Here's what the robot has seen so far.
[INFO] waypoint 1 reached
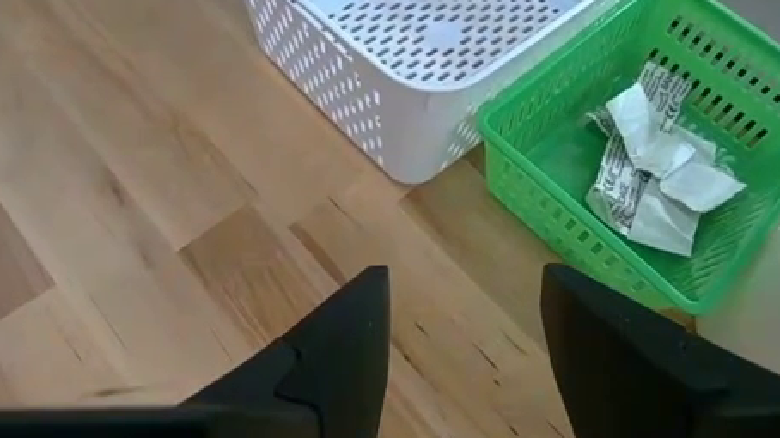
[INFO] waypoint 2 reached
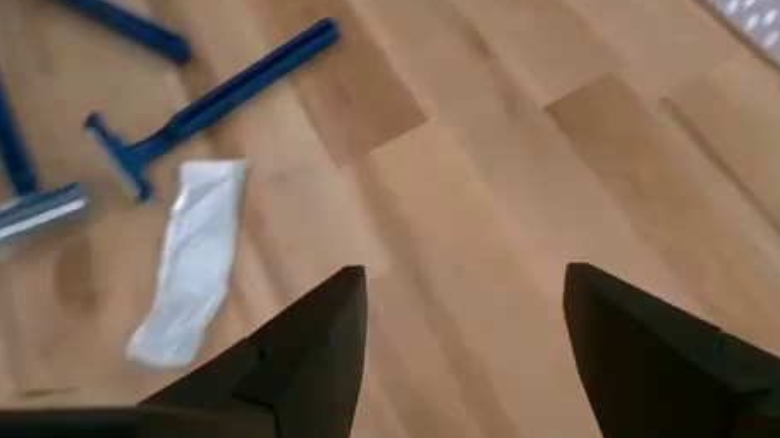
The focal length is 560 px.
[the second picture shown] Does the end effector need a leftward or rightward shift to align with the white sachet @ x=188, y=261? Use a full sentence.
To center on the white sachet @ x=188, y=261, the arm must translate left.
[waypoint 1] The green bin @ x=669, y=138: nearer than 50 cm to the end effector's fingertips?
Yes.
